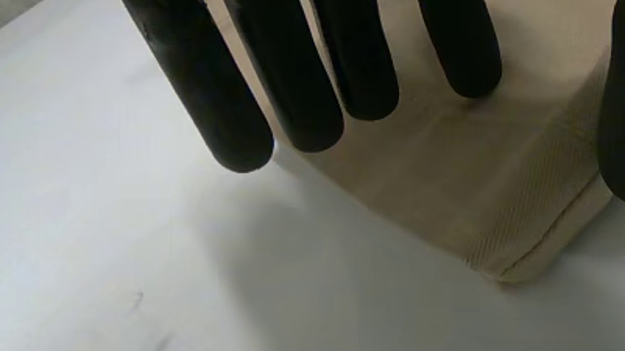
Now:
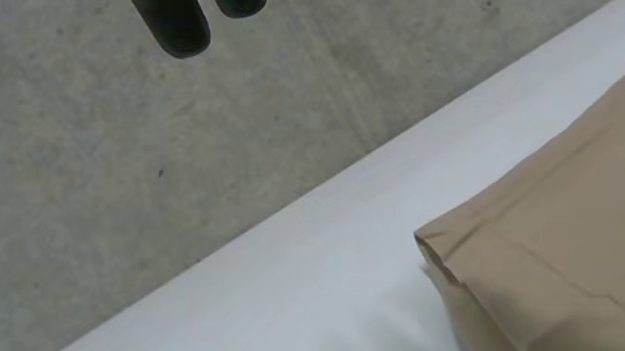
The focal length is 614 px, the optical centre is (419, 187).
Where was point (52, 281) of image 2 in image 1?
out of view
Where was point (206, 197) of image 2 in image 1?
out of view
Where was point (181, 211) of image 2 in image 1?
out of view
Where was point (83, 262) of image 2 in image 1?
out of view
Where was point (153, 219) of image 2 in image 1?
out of view
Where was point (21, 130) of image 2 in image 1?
out of view
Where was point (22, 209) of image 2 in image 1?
out of view
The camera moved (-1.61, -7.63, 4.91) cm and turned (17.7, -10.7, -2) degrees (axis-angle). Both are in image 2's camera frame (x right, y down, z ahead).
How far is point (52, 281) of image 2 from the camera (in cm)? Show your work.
In image 1: out of view, so can't triangulate
Estimated depth: about 59.8 cm
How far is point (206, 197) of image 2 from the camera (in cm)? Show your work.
In image 1: out of view, so can't triangulate
Estimated depth: about 64.4 cm
